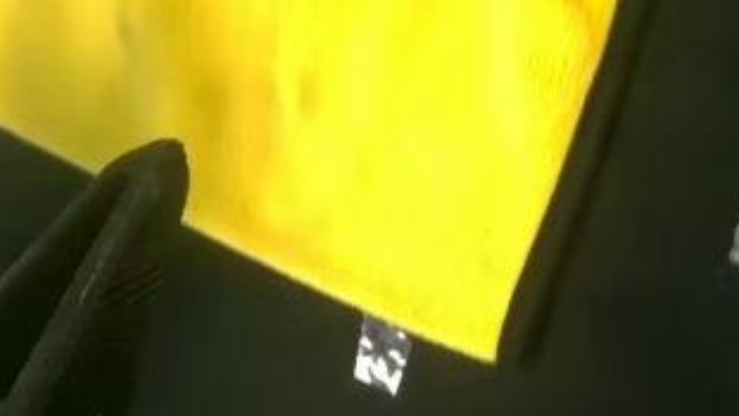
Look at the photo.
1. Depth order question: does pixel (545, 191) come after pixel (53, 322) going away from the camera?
Yes
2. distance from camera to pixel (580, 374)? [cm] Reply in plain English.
Measured from the camera, pixel (580, 374) is 25.5 centimeters away.
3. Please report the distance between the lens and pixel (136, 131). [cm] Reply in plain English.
Looking through the camera, pixel (136, 131) is about 31.3 centimeters away.
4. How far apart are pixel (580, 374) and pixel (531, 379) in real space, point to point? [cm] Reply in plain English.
Straight-line distance, pixel (580, 374) to pixel (531, 379): 1.7 centimeters.
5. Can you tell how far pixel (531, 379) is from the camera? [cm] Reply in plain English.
Along the camera's viewing axis, pixel (531, 379) is 26.3 centimeters out.
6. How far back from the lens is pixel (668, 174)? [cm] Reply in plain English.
From the lens, pixel (668, 174) is about 23.6 centimeters away.
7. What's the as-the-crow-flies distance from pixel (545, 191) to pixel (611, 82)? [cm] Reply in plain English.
Between pixel (545, 191) and pixel (611, 82), the distance is 4.0 centimeters.
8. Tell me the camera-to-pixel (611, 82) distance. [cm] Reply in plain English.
The z-distance from the camera to pixel (611, 82) is 23.8 centimeters.
